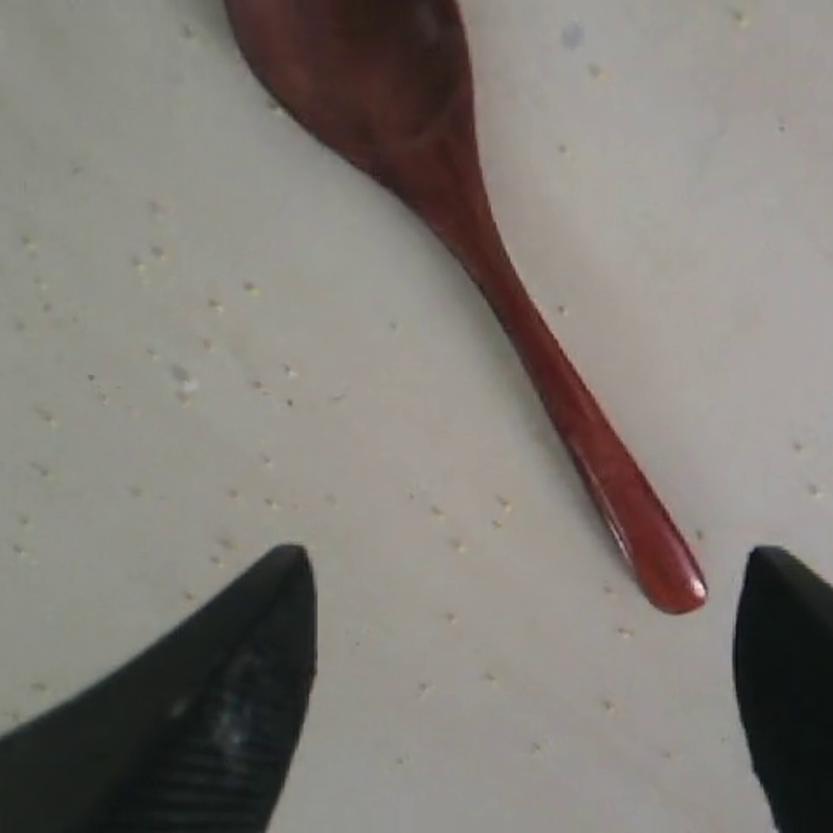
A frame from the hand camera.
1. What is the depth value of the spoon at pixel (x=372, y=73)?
That's 17.2 centimetres.
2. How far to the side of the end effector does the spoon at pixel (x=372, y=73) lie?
3.1 centimetres left to line up with the spoon at pixel (x=372, y=73).
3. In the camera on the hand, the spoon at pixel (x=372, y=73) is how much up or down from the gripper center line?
6.9 centimetres up in the tool frame.
